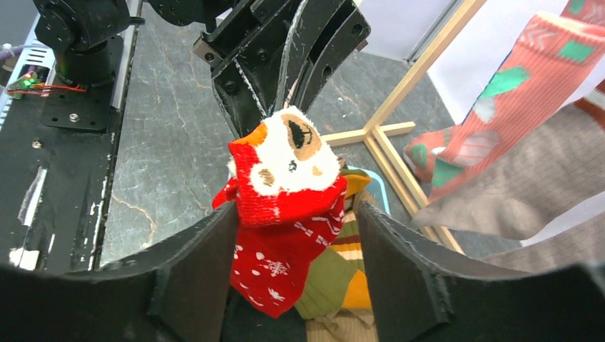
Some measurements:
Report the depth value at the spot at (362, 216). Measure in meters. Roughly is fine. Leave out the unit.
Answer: 0.13
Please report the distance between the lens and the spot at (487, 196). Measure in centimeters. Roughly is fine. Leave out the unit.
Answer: 31
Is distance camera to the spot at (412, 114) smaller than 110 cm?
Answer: Yes
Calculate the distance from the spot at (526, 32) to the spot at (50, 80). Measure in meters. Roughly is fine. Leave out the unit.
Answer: 0.56
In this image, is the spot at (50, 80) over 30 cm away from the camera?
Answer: Yes
